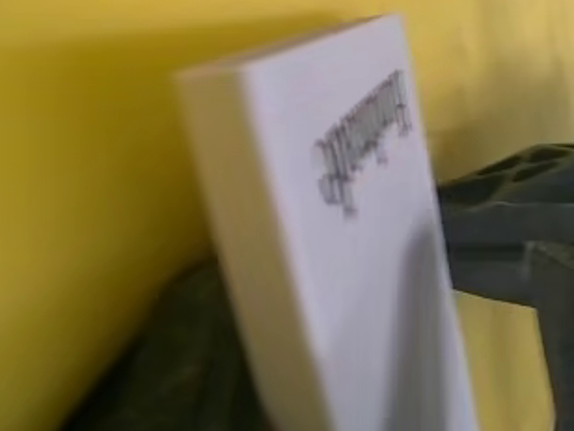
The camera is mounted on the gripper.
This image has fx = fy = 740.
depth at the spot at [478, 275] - 12.2 cm
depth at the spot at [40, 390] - 6.6 cm
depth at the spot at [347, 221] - 7.5 cm
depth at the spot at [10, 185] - 6.4 cm
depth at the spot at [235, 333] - 6.8 cm
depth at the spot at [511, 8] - 20.6 cm
